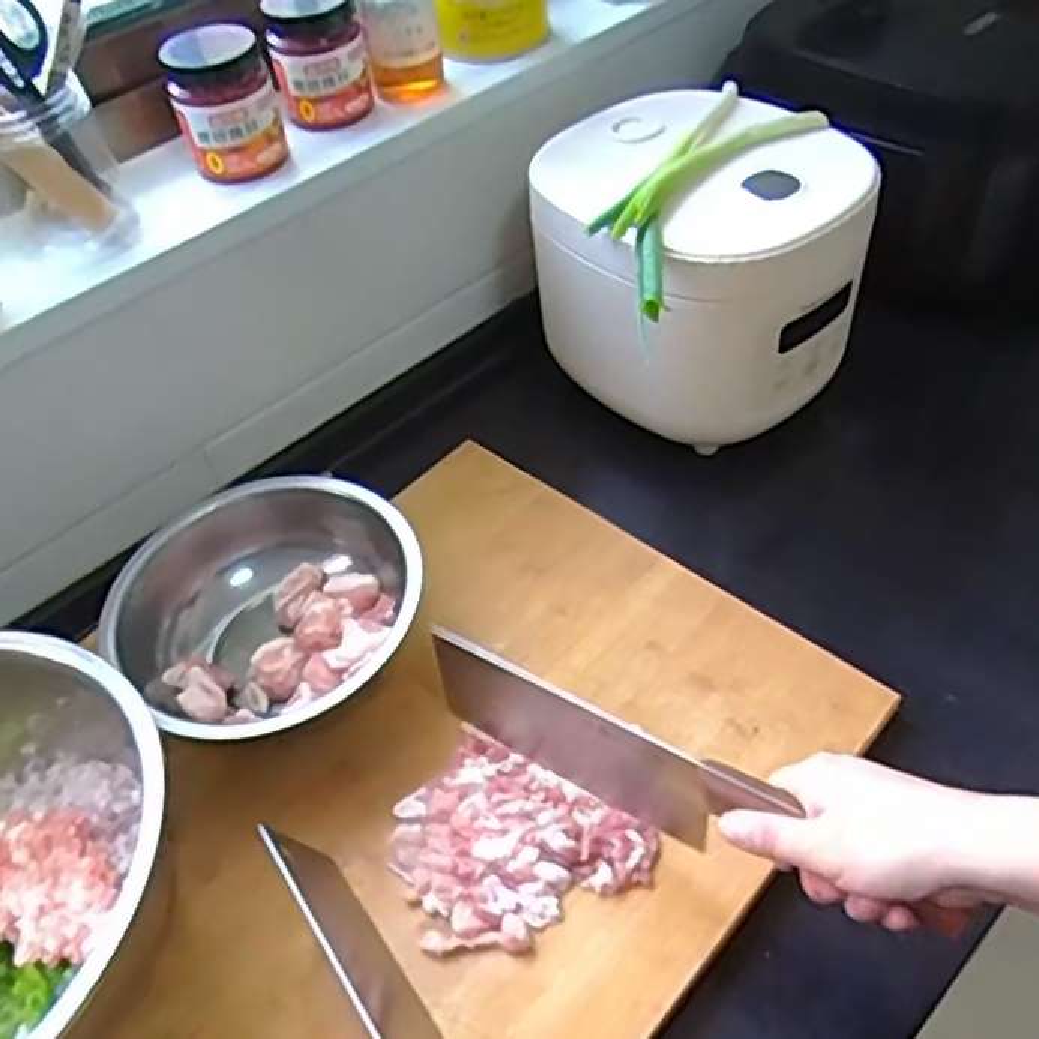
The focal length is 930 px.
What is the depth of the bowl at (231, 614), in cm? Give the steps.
Edges: (101, 610), (417, 608)
Physical size ≈ 21.2 cm
Size in pixels = √((417 − 101)² + (610 − 608)²) = 316 px
Distance from the camera = focal length × physical size ÷ size in pixels = 930 × 21.2 ÷ 316 = 62.4 cm
